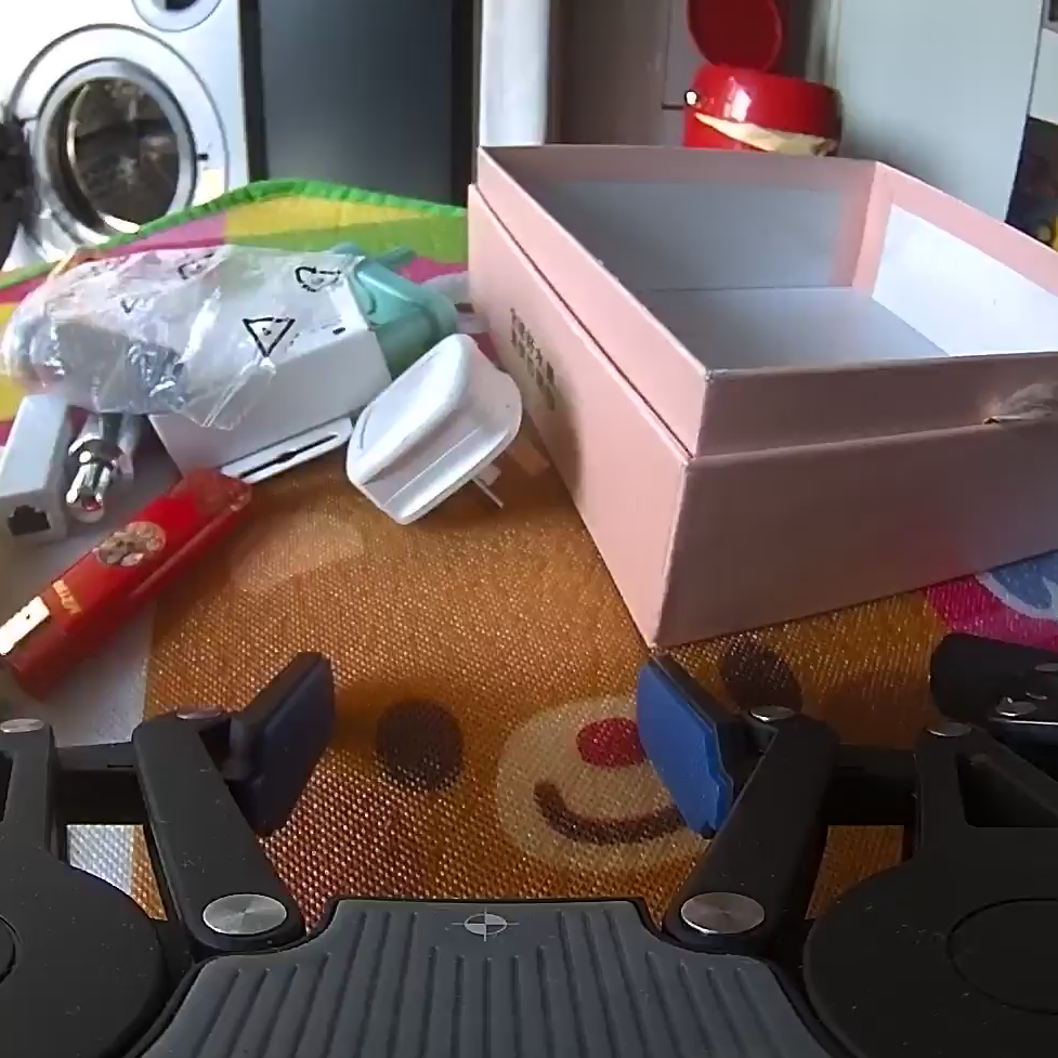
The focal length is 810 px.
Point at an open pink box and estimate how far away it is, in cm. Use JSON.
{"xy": [860, 483], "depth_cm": 16.4}
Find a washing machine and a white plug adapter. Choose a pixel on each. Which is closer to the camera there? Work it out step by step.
Washing machine: at (123, 126), depth ≈ 128.7 cm
White plug adapter: at (434, 432), depth ≈ 19.4 cm
Depths: 19.4 < 128.7
Closer: white plug adapter
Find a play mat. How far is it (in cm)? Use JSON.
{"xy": [438, 624], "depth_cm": 18.6}
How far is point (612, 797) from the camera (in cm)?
14.7
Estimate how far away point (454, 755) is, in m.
0.16
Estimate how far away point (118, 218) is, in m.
1.41
